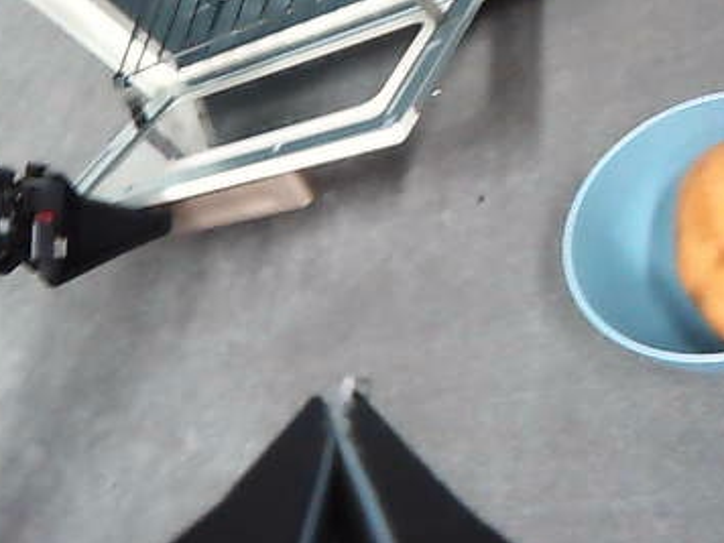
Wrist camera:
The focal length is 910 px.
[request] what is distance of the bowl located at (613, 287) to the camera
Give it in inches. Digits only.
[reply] 15.8
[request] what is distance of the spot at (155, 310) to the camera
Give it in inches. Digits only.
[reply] 24.9
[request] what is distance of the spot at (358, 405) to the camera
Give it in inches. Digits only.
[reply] 5.0
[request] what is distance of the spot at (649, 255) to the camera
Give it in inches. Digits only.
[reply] 16.4
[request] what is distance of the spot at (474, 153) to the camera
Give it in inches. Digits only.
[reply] 20.7
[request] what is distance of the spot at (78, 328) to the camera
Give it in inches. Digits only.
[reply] 26.7
